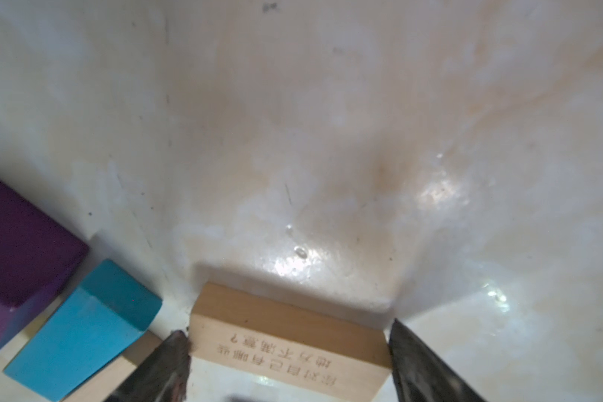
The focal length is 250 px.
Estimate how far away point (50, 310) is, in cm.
12.1
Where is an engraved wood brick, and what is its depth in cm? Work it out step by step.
Location: (288, 351)
Edge pixels: (190, 316), (390, 372)
Span in pixels = √((390 - 190)² + (372 - 316)²) = 208 px
Real span ≈ 7.4 cm
Distance from the camera = focal length · real span / span in pixels = 250 · 7.4 / 208 = 8.9 cm
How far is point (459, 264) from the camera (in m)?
0.086
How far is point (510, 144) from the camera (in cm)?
6.9
